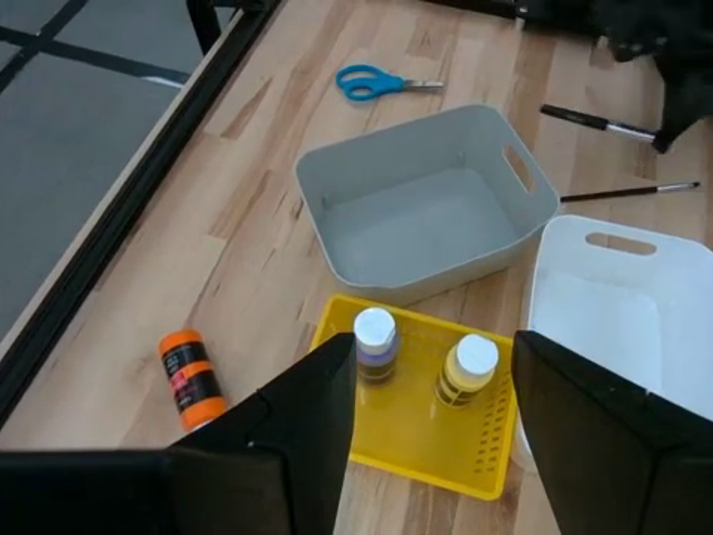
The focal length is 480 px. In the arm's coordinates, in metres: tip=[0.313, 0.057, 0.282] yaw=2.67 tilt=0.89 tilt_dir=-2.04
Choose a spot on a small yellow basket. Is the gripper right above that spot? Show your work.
Small yellow basket: pixel (440, 445)
Spot straight below the gripper: (415, 499)
Offset right in the image ≈ 0.020 m
Offset up in the image ≈ 0.040 m
Image right, in the arm's axes = (cos(yaw), sin(yaw)) = (cos(2.67), sin(2.67)) = (-0.891, 0.454)
Image up, in the arm's axes = (-sin(yaw), cos(yaw)) = (-0.454, -0.891)
Move = offset right * image right + offset up * image up = 0.020 * (-0.891, 0.454) + 0.040 * (-0.454, -0.891) = (-0.036, -0.027) m
Goal = tip + move = (0.313, 0.057) + (-0.036, -0.027) = (0.277, 0.030) m
Distance to move = sqrt((-0.036)^2 + (-0.027)^2) = 0.045 m
Lined up (within 0.02 m)? 0.045 >= 0.02, so no
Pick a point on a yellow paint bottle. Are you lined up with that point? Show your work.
Yellow paint bottle: pixel (470, 369)
Spot straight below the gripper: (415, 499)
Offset right in the image ≈ 0.034 m
Offset up in the image ≈ 0.066 m
Image right, in the arm's axes = (cos(yaw), sin(yaw)) = (cos(2.67), sin(2.67)) = (-0.891, 0.454)
Image up, in the arm's axes = (-sin(yaw), cos(yaw)) = (-0.454, -0.891)
Move = offset right * image right + offset up * image up = 0.034 * (-0.891, 0.454) + 0.066 * (-0.454, -0.891) = (-0.060, -0.043) m
Goal = tip + move = (0.313, 0.057) + (-0.060, -0.043) = (0.253, 0.014) m
Distance to move = sqrt((-0.060)^2 + (-0.043)^2) = 0.074 m
Lined up (within 0.02 m)? 0.074 >= 0.02, so no
